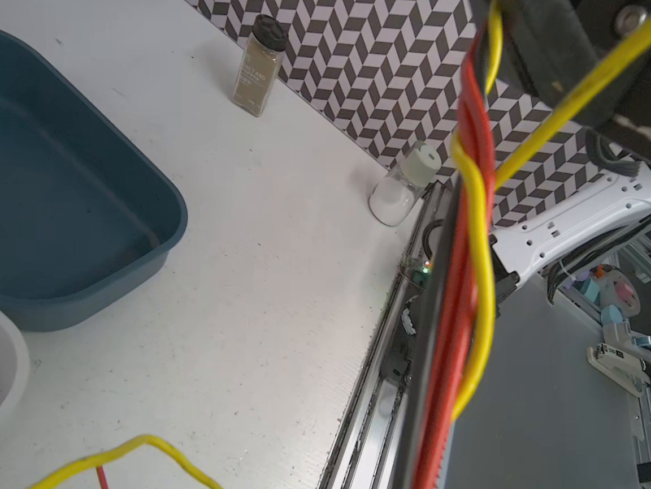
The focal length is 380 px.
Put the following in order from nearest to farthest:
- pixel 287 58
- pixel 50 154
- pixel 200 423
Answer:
pixel 200 423 → pixel 50 154 → pixel 287 58

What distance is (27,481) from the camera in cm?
27.9

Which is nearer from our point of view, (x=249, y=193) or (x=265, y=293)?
(x=265, y=293)

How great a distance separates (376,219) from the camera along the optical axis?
0.63 meters

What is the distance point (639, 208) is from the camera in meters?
0.39

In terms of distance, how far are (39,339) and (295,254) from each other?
27.5cm

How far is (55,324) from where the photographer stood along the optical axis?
32.6cm

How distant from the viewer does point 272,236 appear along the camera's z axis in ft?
1.70

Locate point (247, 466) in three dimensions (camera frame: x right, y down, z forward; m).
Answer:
(-0.071, 0.193, 0.337)

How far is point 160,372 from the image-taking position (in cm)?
36.0

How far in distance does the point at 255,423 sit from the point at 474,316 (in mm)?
343

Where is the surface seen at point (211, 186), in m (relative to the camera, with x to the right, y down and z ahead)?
(-0.140, -0.063, 0.521)

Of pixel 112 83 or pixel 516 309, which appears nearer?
pixel 112 83

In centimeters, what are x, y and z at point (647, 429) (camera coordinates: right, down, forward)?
(60.9, 32.3, 61.8)

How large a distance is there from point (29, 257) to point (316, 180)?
0.38 m

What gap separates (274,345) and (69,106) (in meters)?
0.29

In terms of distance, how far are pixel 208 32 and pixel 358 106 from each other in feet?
0.93

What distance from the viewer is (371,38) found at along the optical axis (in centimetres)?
63.9

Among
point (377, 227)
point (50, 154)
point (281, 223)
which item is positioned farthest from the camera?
point (377, 227)

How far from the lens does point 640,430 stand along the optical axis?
1.996ft

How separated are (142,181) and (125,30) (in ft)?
1.06

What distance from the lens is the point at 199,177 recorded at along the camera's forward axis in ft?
1.71
